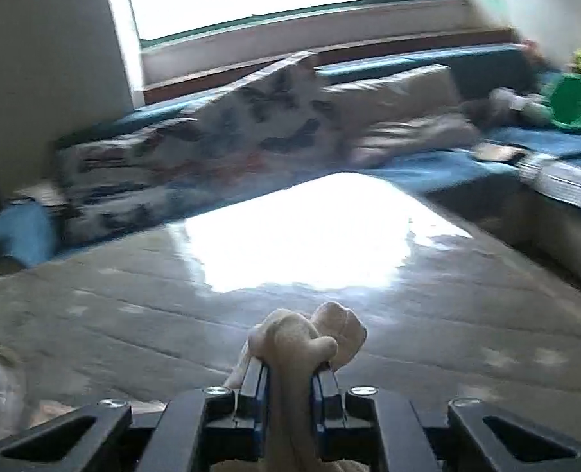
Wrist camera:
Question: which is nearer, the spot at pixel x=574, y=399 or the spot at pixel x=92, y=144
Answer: That's the spot at pixel x=574, y=399.

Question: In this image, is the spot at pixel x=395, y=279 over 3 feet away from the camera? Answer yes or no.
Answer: no

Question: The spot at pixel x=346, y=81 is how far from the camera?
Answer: Looks like 6.7 feet.

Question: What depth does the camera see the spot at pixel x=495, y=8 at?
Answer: Close to 7.9 feet.

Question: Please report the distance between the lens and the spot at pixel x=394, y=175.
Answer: Roughly 5.4 feet.

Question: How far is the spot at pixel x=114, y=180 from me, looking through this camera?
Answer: Maybe 5.8 feet.

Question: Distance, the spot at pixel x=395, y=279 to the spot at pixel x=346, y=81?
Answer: Around 5.8 feet, point to point.

